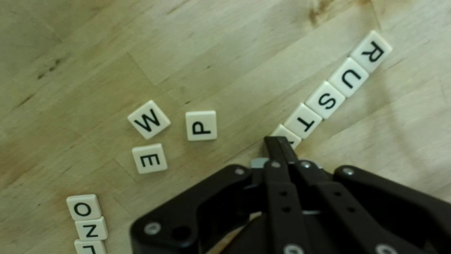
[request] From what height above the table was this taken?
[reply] 15.2 centimetres
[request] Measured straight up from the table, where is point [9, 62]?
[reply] 0.0 centimetres
